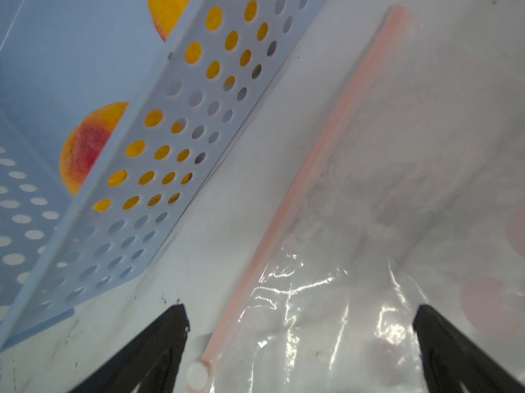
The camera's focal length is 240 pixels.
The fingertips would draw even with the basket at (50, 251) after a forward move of 0.8 centimetres.
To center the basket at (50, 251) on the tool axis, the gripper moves 9.7 centimetres to the left and 2.5 centimetres up.
